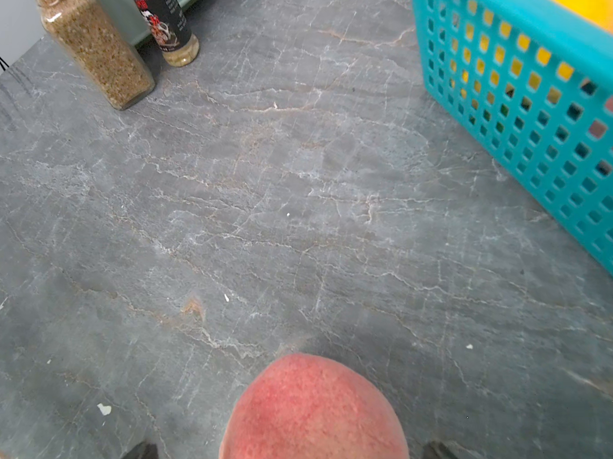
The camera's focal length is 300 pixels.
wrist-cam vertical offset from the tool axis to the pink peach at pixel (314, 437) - Down: 0.01 m.
